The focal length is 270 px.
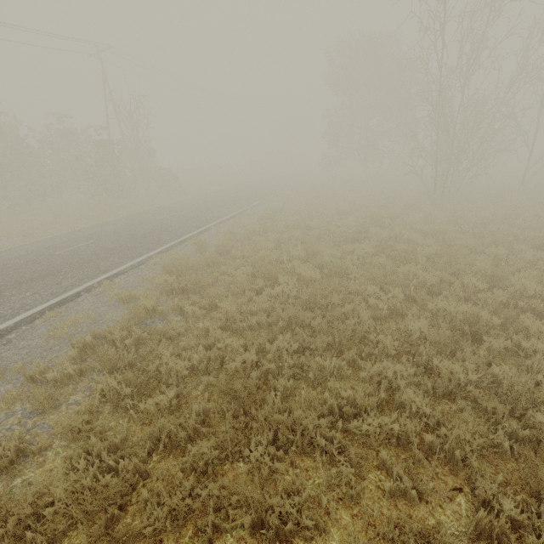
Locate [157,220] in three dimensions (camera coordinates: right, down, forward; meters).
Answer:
(-6.41, -2.88, 15.26)

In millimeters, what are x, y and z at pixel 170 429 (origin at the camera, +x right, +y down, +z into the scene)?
(-1381, 2144, 3699)

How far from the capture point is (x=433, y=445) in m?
3.55

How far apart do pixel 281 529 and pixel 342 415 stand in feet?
5.54

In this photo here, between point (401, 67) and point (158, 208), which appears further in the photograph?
point (401, 67)

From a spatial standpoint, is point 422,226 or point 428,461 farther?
point 422,226

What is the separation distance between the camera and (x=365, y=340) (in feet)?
18.5

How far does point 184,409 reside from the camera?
422cm

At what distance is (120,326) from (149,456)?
2.86m

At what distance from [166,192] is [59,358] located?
973 inches

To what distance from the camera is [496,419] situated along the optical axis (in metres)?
3.79

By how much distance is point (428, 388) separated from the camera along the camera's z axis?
14.2ft

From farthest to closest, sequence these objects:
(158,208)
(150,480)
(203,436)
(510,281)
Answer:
(158,208), (510,281), (203,436), (150,480)

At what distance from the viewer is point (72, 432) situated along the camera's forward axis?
12.7 ft

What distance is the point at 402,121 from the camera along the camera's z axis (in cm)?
3000

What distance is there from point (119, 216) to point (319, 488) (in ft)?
64.7

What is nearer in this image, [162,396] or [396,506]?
[396,506]

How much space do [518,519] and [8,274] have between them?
1294cm

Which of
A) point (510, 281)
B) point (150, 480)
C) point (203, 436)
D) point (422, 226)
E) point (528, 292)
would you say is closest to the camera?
point (150, 480)

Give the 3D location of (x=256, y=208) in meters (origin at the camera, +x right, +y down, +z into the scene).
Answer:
(-1.07, -4.29, 18.44)

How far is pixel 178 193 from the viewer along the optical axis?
2514 centimetres

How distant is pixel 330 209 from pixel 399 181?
13.1 m
